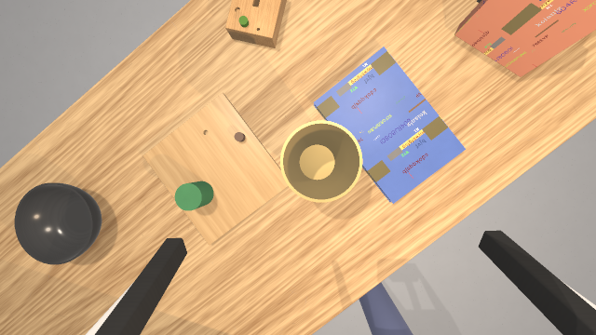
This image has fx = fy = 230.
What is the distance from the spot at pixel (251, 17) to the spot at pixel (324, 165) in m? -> 0.26 metres
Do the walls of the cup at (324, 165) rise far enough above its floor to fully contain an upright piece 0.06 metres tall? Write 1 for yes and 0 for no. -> 1
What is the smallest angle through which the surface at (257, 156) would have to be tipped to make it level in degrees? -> 0°
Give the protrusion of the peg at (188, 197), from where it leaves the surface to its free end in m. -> 0.04 metres
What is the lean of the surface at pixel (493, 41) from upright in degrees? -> 24°
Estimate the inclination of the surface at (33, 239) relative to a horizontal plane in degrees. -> 70°
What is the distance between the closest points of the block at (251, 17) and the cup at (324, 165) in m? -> 0.17 metres
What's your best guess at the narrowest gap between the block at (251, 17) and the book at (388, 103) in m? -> 0.11 metres
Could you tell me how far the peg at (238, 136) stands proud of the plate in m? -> 0.01 metres
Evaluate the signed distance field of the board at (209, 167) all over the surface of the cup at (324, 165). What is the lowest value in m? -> 0.02 metres
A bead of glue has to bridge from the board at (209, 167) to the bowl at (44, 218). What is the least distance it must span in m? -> 0.10 metres
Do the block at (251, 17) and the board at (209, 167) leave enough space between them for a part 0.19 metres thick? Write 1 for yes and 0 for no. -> 0
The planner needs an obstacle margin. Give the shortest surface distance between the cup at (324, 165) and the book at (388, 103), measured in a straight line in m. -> 0.02 metres
